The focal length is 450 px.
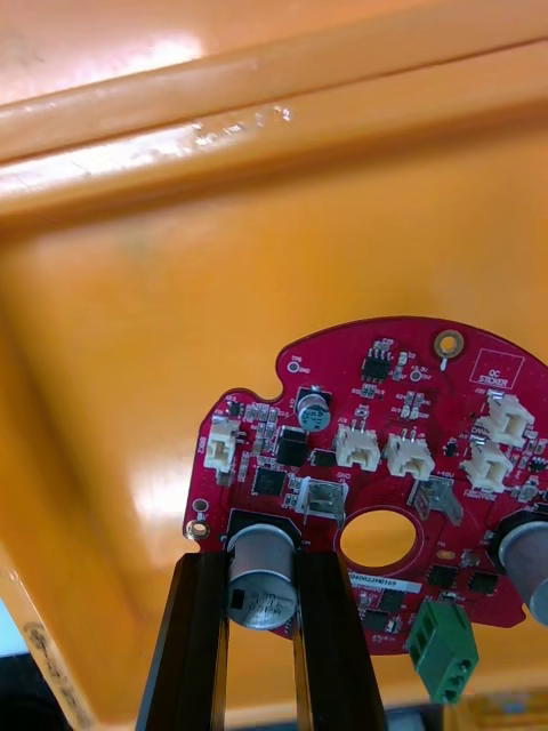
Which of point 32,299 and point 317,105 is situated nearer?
point 317,105

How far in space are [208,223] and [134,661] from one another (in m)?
0.276

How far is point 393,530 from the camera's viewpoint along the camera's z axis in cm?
28.2

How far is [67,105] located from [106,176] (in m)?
0.023

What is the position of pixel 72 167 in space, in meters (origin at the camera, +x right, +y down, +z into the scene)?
(-0.062, -0.061, 0.145)

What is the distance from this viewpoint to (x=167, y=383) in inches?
9.59

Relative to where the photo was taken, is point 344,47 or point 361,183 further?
point 361,183

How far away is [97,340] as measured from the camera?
234 mm

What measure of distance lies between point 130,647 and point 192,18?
1.155 ft

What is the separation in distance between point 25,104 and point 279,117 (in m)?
0.080

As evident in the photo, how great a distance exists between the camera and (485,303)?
0.750 feet

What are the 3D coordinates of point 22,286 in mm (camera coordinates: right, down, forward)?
(-121, -34, 223)

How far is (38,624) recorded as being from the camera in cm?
23.0

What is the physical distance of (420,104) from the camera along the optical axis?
13.8 cm

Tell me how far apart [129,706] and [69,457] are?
15.7 centimetres

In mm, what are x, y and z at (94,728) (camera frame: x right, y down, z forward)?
(-100, 220, 262)

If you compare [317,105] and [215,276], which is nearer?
[317,105]

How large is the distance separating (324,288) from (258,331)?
0.132ft

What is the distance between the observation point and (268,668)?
279 millimetres

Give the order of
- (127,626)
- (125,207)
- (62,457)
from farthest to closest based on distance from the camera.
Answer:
(127,626), (62,457), (125,207)

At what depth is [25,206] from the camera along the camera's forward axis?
0.495 ft

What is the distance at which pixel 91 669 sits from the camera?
0.259m

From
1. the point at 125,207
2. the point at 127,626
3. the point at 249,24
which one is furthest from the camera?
the point at 127,626
